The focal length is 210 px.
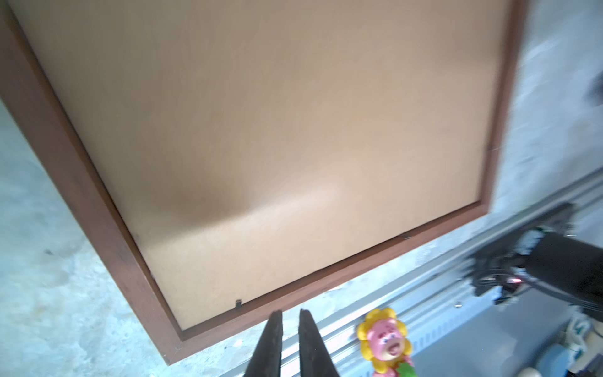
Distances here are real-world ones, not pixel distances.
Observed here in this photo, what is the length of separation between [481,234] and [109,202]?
386 millimetres

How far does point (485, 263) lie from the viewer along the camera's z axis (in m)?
0.28

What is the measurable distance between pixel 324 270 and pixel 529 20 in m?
0.28

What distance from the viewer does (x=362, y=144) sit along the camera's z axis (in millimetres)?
165

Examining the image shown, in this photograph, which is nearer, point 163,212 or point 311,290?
point 163,212

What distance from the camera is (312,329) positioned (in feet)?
0.26

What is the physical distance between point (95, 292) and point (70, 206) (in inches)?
2.25

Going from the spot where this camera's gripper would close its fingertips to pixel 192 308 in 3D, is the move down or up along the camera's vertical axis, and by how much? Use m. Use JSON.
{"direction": "down", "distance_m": 0.027}

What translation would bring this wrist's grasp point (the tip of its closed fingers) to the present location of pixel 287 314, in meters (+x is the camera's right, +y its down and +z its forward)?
(-0.005, 0.051, 0.102)

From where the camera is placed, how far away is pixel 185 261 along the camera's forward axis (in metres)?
0.15

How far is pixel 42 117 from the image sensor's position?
0.320 feet

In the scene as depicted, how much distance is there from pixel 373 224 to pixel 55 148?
21.7 cm

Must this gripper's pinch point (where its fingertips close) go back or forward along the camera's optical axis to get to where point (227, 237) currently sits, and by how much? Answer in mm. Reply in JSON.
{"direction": "forward", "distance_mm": 57}

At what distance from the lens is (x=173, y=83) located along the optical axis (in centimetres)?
11.3

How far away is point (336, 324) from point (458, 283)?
192 millimetres

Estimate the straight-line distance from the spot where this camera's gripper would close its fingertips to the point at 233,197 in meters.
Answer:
0.08

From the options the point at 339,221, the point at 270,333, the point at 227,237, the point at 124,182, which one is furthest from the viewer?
the point at 339,221

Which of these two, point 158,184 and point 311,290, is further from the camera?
point 311,290

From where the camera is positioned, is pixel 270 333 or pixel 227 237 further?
pixel 227 237

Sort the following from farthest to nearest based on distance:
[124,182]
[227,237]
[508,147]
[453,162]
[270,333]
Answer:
[508,147] > [453,162] > [227,237] > [124,182] > [270,333]

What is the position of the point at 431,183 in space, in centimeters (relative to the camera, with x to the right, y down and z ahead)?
(13.7, -1.3, 20.7)

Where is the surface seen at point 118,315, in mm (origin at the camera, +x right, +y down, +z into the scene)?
(-118, 74, 143)

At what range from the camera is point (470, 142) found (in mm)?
209

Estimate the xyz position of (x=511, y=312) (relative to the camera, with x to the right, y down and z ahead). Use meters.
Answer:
(0.400, 0.196, 0.384)

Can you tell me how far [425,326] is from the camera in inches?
11.41

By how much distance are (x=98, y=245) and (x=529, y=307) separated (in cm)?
66.6

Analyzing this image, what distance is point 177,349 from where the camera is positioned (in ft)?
0.51
